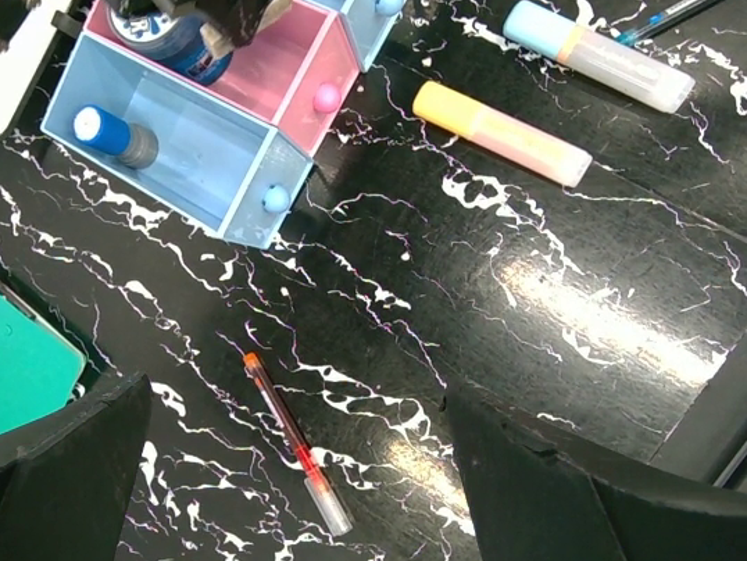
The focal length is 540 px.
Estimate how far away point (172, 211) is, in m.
0.426
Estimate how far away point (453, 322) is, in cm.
36.4
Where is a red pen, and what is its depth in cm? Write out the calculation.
Position in the image: (338, 521)
Endpoints: (250, 353), (344, 533)
Size in the image = sqrt((344 - 250)^2 + (533 - 353)^2) = 203 px
True size ≈ 14.2 cm
Depth = focal length * true size / size in the image = 540 * 14.2 / 203 = 37.8 cm
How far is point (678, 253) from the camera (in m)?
0.329
